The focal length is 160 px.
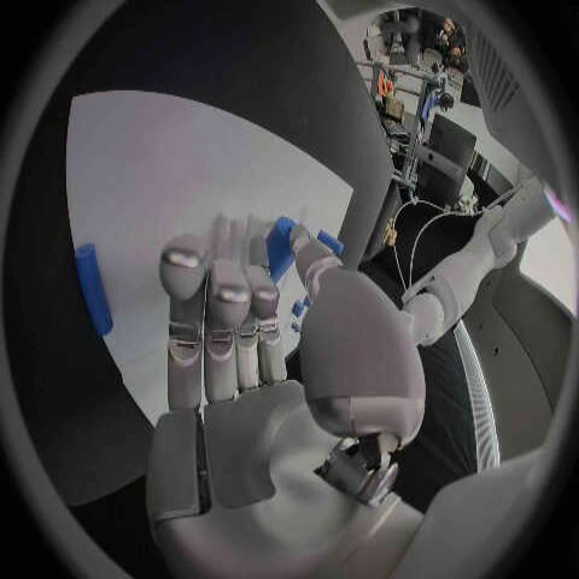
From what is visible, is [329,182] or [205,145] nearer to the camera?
[205,145]

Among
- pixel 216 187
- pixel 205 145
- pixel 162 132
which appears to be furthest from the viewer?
pixel 216 187

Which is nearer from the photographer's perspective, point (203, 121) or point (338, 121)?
point (203, 121)

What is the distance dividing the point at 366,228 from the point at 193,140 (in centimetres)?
54.6

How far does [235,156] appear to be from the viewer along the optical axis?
11.0 cm

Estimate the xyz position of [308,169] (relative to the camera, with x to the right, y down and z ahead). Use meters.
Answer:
(0.028, -0.114, 0.174)

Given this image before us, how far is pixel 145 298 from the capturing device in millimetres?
103

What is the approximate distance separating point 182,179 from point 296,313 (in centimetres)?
24.3

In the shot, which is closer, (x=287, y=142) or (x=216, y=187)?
(x=216, y=187)

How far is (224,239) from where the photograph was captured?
0.458 ft

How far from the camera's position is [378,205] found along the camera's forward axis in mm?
505

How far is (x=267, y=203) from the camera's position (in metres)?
0.155

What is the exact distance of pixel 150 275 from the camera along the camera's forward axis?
0.100 metres

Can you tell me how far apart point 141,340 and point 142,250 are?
2.76 inches

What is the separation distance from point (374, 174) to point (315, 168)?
0.284m

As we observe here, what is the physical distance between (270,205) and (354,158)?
0.200 m

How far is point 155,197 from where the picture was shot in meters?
0.081

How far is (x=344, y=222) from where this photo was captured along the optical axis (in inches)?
13.01

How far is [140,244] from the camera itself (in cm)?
8.6

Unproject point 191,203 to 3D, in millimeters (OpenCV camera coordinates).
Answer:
(-69, -51, 103)

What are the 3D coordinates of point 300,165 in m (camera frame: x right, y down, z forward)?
(0.019, -0.110, 0.163)

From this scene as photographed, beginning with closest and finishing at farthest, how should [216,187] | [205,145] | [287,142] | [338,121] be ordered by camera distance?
1. [205,145]
2. [216,187]
3. [287,142]
4. [338,121]
